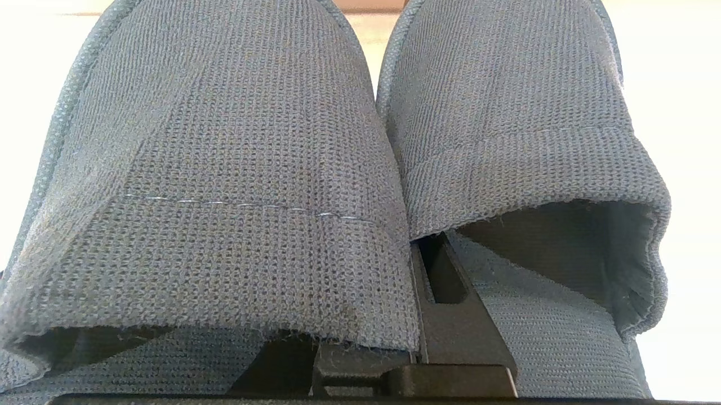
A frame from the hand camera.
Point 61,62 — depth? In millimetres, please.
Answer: 557 millimetres
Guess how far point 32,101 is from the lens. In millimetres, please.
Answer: 561 millimetres
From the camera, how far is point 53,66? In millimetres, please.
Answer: 560 millimetres
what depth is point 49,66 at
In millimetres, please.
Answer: 562 millimetres
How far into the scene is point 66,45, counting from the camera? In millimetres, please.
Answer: 559 millimetres
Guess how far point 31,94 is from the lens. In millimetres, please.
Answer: 558 millimetres
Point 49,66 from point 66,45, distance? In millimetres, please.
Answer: 43 millimetres
